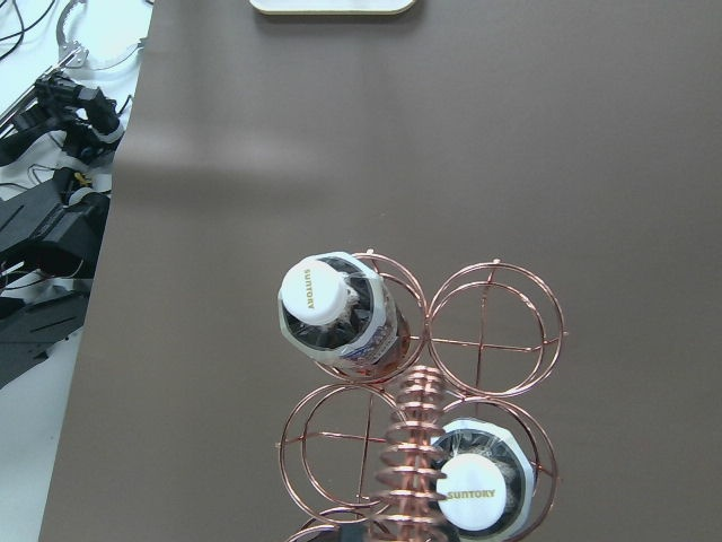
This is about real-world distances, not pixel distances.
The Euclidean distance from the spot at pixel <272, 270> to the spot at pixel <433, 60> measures 31 centimetres.
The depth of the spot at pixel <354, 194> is 62 centimetres.
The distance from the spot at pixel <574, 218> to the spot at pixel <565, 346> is 14 centimetres.
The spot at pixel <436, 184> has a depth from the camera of 60 centimetres.
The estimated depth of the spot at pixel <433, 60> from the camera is 62 centimetres.
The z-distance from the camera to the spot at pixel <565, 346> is 56 centimetres.
